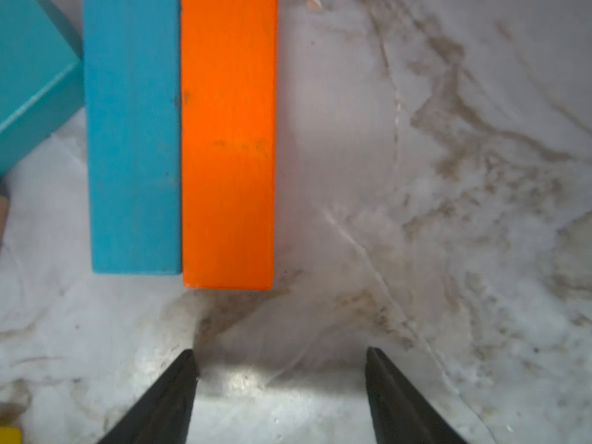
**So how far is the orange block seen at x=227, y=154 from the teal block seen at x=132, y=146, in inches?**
1.2 inches

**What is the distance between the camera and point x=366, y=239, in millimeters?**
96 millimeters

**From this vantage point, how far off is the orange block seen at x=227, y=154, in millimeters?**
78 millimeters

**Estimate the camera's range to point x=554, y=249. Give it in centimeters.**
10.0 centimeters

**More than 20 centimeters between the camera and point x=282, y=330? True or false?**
false

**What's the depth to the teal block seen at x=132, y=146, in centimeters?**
7.5 centimeters

